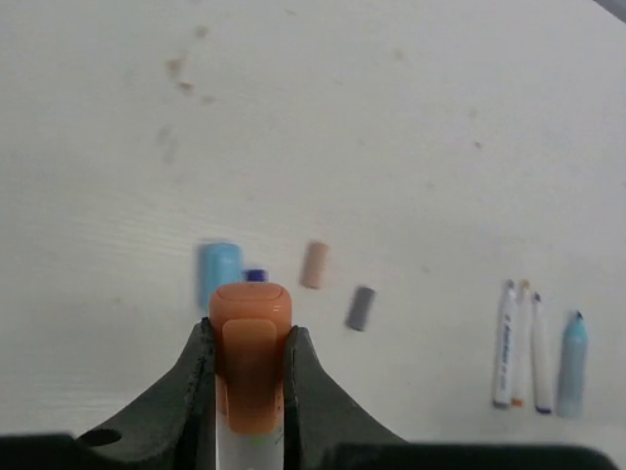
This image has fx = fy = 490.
The straight-line distance between the surface at (168, 191) and the surface at (270, 418) is 6.9 inches.
The segment joining the surface at (207, 239) and the surface at (64, 164) has a length of 3.5 inches.
The camera is separated from the surface at (270, 418) by 5.9 inches.
The surface at (168, 191) lies at roughly 11.2 inches from the camera.
In camera coordinates, the surface at (207, 239) has a depth of 11.7 inches.
The distance from the camera to the surface at (64, 164) is 10.0 inches.
In this image, the surface at (506, 423) is behind the surface at (154, 48) by roughly 6.1 inches.
